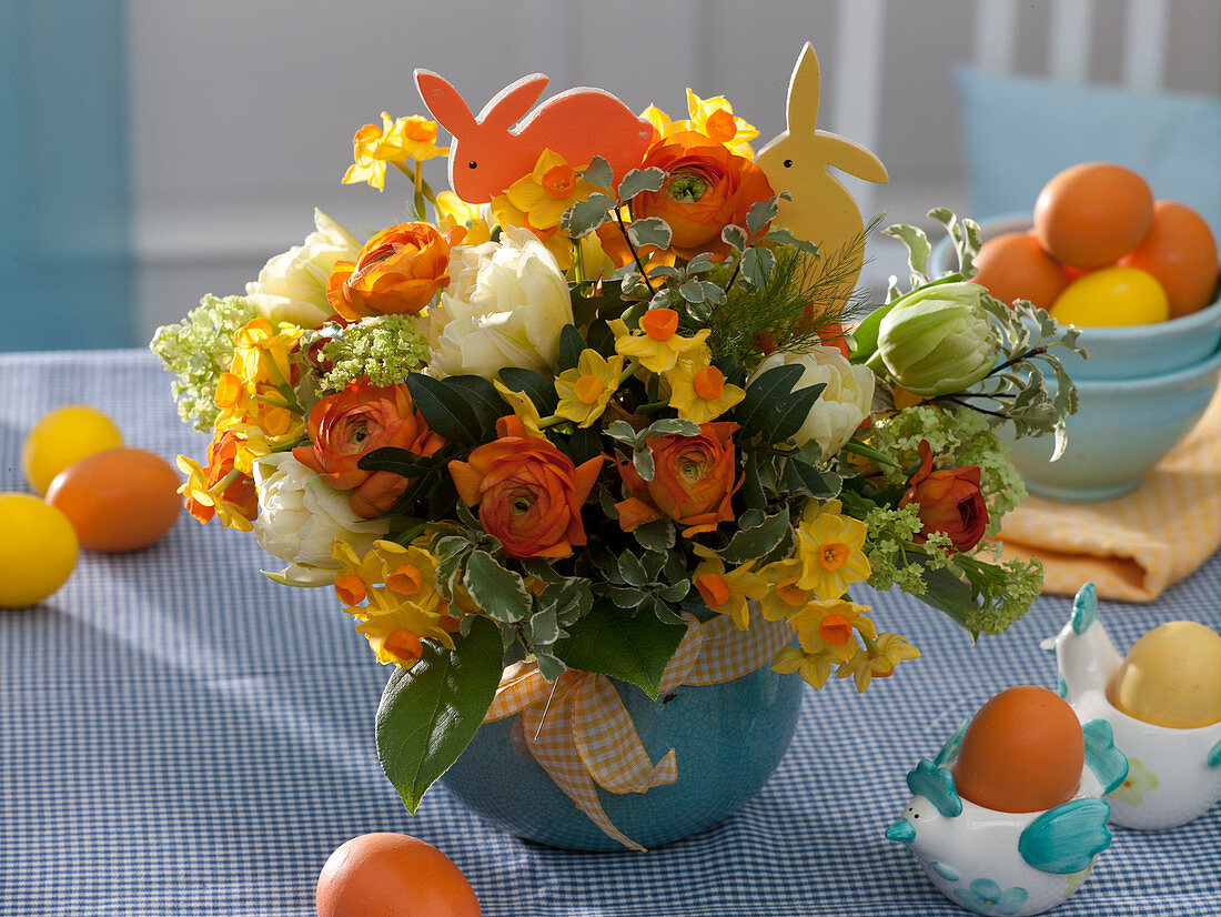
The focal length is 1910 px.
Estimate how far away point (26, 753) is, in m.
0.769
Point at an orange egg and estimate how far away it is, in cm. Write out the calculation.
Position in the image: (1021, 753)
Edge pixels: (965, 798), (1071, 708)
Size in the image = √((1071 - 965)² + (798 - 708)²) = 139 px
Physical size ≈ 4.8 cm
Distance from the camera = focal length × physical size / size in the image = 1910 × 4.8 / 139 = 66.0 cm
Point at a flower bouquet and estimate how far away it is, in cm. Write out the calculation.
Position in the image: (613, 427)
Edge pixels: (181, 413), (1060, 427)
Size in the image = √((1060 - 181)² + (427 - 413)²) = 879 px
Physical size ≈ 28.9 cm
Distance from the camera = focal length × physical size / size in the image = 1910 × 28.9 / 879 = 62.8 cm
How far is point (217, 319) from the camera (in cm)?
67.4
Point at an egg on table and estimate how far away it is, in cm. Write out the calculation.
Position in the image: (118, 499)
Edge pixels: (47, 500), (180, 499)
Size in the image = √((180 - 47)² + (500 - 499)²) = 133 px
Physical size ≈ 6.3 cm
Distance from the camera = focal length × physical size / size in the image = 1910 × 6.3 / 133 = 90.5 cm
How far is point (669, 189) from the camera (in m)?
0.634
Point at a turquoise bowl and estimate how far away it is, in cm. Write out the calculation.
Position in the image: (659, 815)
Edge pixels: (466, 805), (796, 726)
Size in the image = √((796 - 466)² + (805 - 726)²) = 339 px
Physical size ≈ 12.1 cm
Distance from the camera = focal length × physical size / size in the image = 1910 × 12.1 / 339 = 68.2 cm
